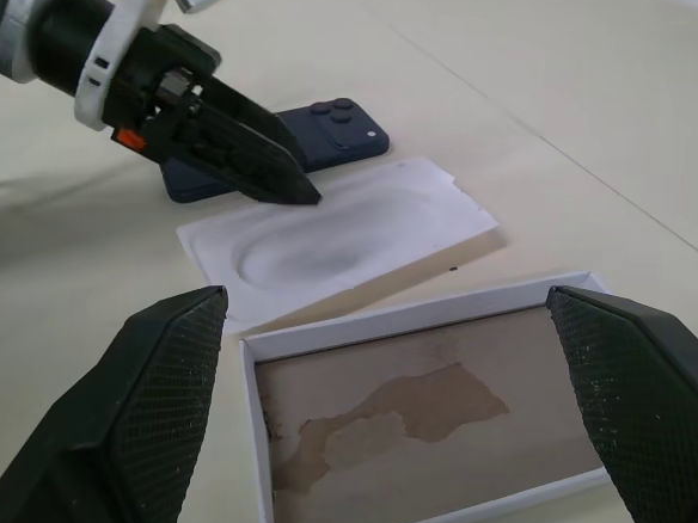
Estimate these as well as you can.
**Question:** The spot at x=329, y=215 or the upturned lid seen at x=438, y=413: which one is farther away from the camera?
**Answer:** the spot at x=329, y=215

**Question:** Where along the depth axis is the spot at x=165, y=53, counting from the camera?
**Answer:** 212 millimeters

**Question:** The spot at x=493, y=90 closer than the spot at x=651, y=395?
**Answer:** no

